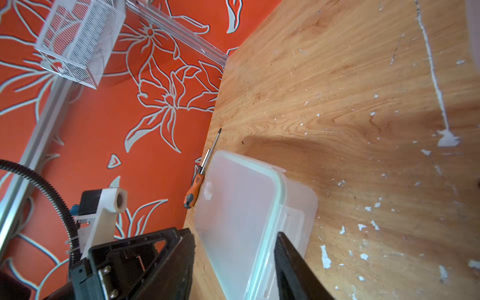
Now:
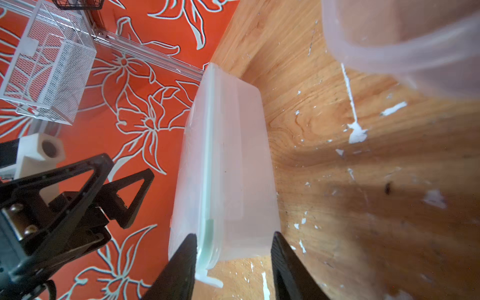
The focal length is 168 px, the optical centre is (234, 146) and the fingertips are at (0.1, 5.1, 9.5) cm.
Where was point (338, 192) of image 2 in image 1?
[422, 184]
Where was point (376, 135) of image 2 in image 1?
[470, 142]
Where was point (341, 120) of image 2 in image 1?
[429, 126]
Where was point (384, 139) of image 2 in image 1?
[479, 146]
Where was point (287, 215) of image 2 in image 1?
[356, 199]
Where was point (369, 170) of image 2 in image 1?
[459, 169]
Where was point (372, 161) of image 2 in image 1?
[464, 162]
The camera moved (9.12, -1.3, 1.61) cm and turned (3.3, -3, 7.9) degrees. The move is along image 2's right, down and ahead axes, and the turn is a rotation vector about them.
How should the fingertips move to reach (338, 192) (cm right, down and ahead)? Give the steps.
Same point in image 1: (422, 184)
Lens distortion: small
With the camera's turn undone = (422, 184) rotated by (-3.3, 3, -7.9) degrees = (450, 168)
Parallax in x = 450 - 338 = 112 px
Pixels from centre = 450 - 234 = 216 px
Depth = (focal length * move right - pixels from centre * move ahead) / parallax = (168 * 9.12 - 216 * 1.61) / 112 = (1532.16 - 347.76) / 112 = 1184.4 / 112 = 10.6 cm
Right of the camera ~ 6.6 cm
Down from the camera ~ 2.7 cm
From the fingertips = (right, down, depth) - fingertips = (6.6, 2.7, 10.6) - (0.1, 5.1, 9.5) = (6.5, -2.4, 1.1) cm
Would closing now pinch that exact spot? no
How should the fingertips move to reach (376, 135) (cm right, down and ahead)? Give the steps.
Same point in image 1: (470, 142)
Lens distortion: small
With the camera's turn undone = (470, 142) rotated by (-3.3, 3, -7.9) degrees = (494, 116)
Parallax in x = 494 - 376 = 118 px
Pixels from centre = 494 - 234 = 260 px
Depth = (focal length * move right - pixels from centre * move ahead) / parallax = (168 * 9.12 - 260 * 1.61) / 118 = (1532.16 - 418.6) / 118 = 1113.56 / 118 = 9.4 cm
Right of the camera = (x - centre x) * depth / focal length = (376 - 234) * 9.4 / 168 = 7.9 cm
Down from the camera = (y - centre y) * depth / focal length = (135 - 146) * 9.4 / 168 = -0.6 cm
From the fingertips = (right, down, depth) - fingertips = (7.9, -0.6, 9.4) - (0.1, 5.1, 9.5) = (7.8, -5.7, -0.1) cm
Would closing now pinch that exact spot? no
